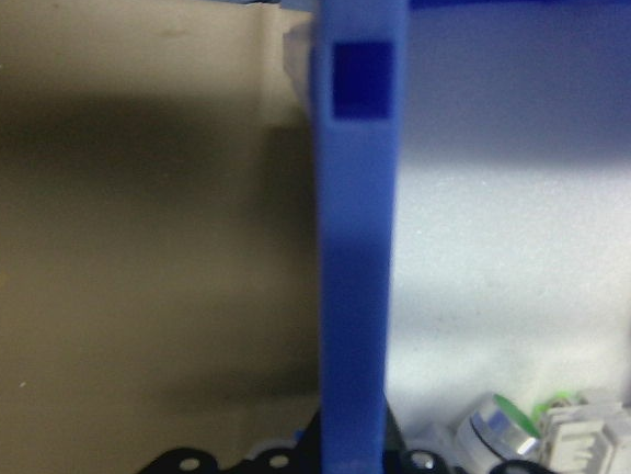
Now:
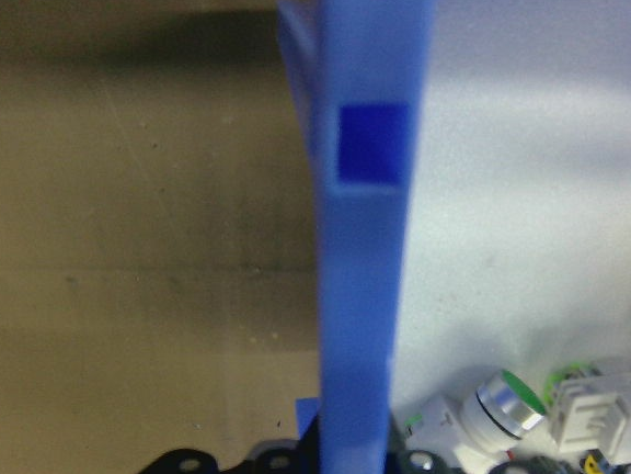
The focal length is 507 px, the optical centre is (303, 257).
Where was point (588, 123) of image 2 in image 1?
out of view
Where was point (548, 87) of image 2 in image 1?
out of view
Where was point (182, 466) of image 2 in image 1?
on the gripper
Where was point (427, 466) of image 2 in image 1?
on the gripper
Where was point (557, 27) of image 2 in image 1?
out of view
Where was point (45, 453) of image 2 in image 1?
out of view
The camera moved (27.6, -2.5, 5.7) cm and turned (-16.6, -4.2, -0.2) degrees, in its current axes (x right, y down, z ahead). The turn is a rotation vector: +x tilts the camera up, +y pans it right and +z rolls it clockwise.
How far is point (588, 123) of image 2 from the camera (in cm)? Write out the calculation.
In image 1: out of view, so can't triangulate
Depth ~ 21.9 cm
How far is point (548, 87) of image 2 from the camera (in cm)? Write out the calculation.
In image 1: out of view, so can't triangulate
Depth ~ 21.2 cm
